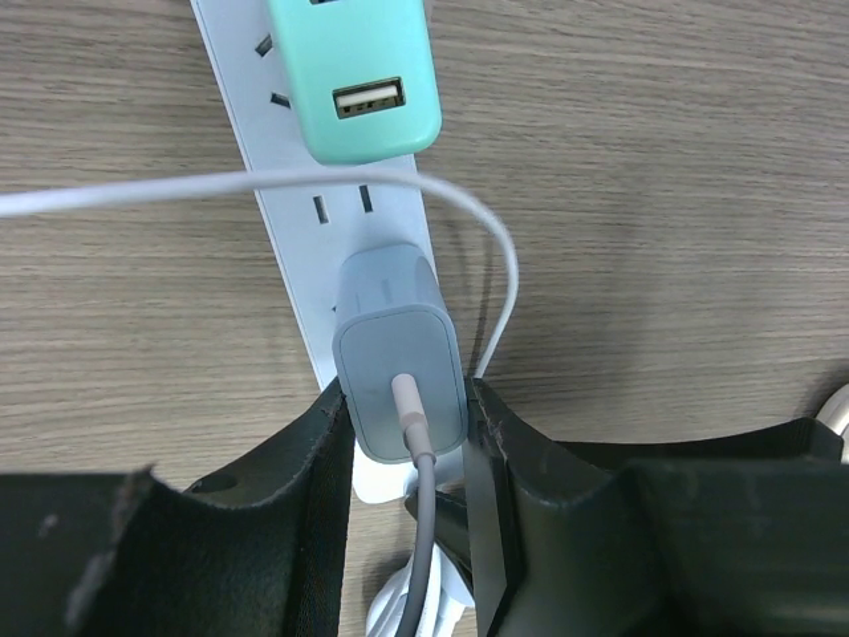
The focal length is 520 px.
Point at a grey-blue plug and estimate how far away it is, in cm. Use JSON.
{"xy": [399, 351], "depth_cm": 11.4}
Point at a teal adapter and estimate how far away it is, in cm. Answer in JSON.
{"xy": [360, 80], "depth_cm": 8.8}
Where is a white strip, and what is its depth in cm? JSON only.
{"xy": [299, 199], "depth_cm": 13.7}
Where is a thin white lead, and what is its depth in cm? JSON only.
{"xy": [200, 186], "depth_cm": 15.7}
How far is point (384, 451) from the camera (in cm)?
12.4
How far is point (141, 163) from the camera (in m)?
0.152
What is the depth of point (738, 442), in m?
0.153
